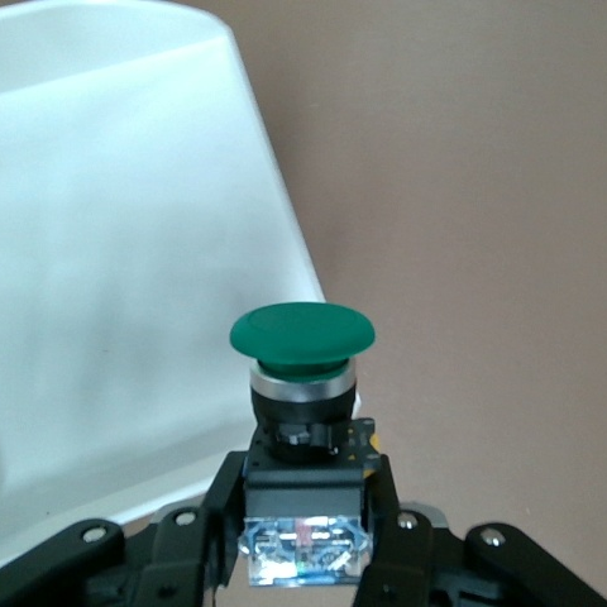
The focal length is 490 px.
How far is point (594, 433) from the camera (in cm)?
38.6
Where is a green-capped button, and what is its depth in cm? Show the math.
Location: (302, 340)
Edge pixels: (230, 342), (372, 342)
Size in pixels = 372 − 230 = 142 px
Actual size ≈ 3.8 cm
Distance from the camera = focal length × actual size / size in pixels = 490 × 3.8 / 142 = 13.1 cm
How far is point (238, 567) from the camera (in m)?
0.350
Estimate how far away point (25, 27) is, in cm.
27.3
